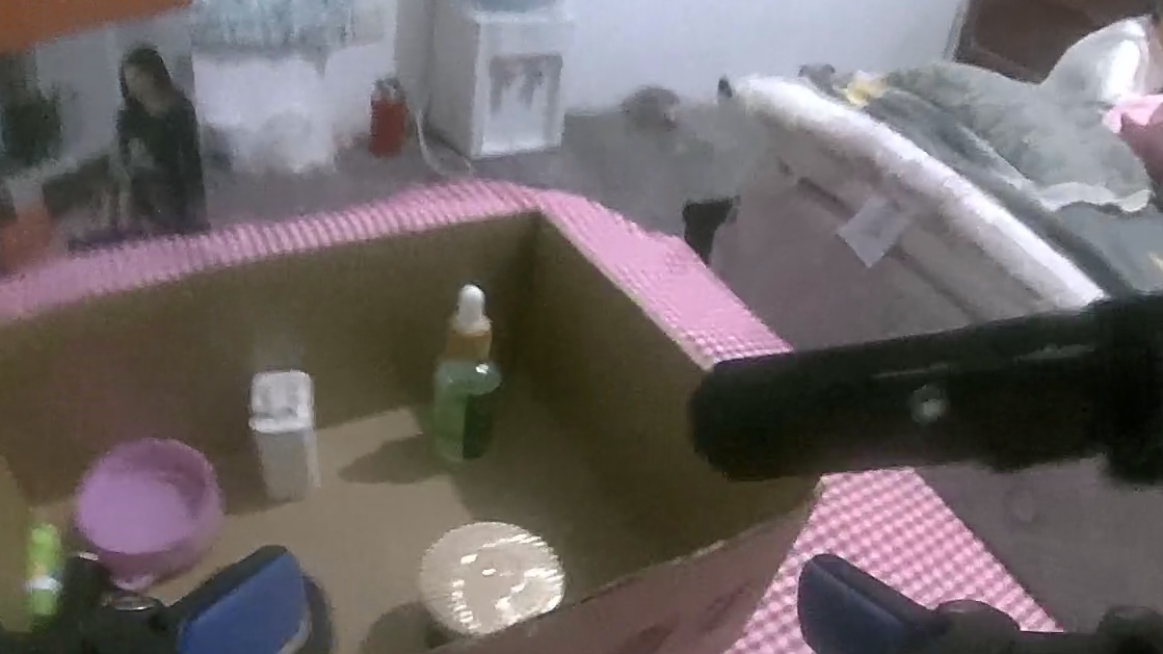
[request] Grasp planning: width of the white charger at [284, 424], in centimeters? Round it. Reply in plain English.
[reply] The white charger at [284, 424] is approximately 3 cm in width.
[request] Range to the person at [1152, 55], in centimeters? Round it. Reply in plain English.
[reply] The person at [1152, 55] appears at a camera distance of 125 cm.
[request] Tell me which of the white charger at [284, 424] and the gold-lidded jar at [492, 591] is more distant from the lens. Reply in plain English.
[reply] Looking at the white charger at [284, 424] and the gold-lidded jar at [492, 591], the one further back is the white charger.
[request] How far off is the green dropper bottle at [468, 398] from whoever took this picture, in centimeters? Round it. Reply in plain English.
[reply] The depth of the green dropper bottle at [468, 398] is 37 cm.
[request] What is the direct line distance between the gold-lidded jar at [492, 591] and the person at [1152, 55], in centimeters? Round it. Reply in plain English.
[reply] A string stretched from the gold-lidded jar at [492, 591] to the person at [1152, 55] would measure 185 cm.
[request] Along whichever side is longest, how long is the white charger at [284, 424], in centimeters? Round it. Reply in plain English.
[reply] Tip to tip, the white charger at [284, 424] measures about 6 cm.
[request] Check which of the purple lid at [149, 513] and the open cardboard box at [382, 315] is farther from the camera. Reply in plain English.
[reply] Ranking the purple lid at [149, 513] and the open cardboard box at [382, 315] by depth, the farther comes out as the open cardboard box.
